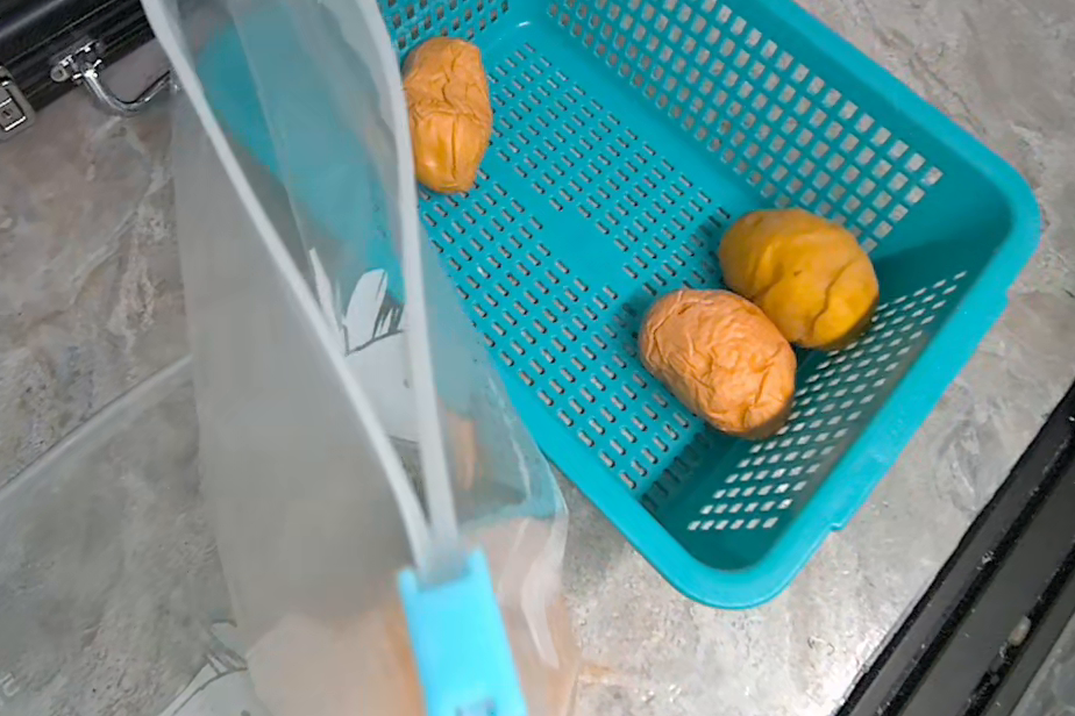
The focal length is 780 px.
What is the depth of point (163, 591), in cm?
39.2
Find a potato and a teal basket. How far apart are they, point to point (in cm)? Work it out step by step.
Potato: at (710, 345), depth ~ 39.9 cm
Teal basket: at (686, 108), depth ~ 49.0 cm
Difference across the image ~ 13.7 cm
Depth difference = 49.0 - 39.9 = 9.1 cm
Total distance = sqrt(difference across the image**2 + depth difference**2) = sqrt(13.7**2 + 9.1**2) = 16.4 cm
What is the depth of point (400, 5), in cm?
45.9
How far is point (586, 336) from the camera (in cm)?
45.5
